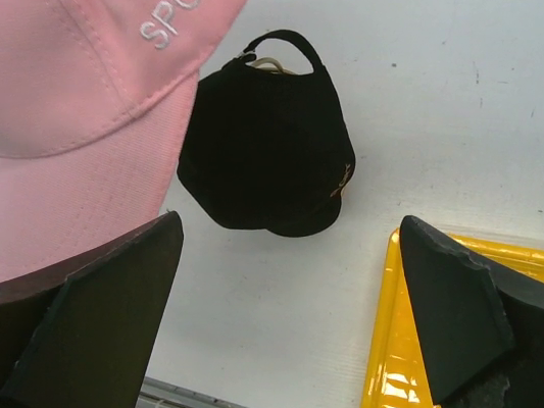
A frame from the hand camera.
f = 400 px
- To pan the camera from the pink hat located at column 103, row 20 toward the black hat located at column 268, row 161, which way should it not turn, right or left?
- left
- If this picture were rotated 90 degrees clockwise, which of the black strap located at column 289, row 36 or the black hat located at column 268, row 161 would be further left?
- the black hat
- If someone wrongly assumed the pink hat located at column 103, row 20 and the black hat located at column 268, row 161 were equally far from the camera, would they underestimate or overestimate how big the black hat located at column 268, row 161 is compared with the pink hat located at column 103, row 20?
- underestimate
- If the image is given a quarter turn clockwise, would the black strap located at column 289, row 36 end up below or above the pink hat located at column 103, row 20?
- below
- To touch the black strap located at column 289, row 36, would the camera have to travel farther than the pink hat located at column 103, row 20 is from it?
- yes
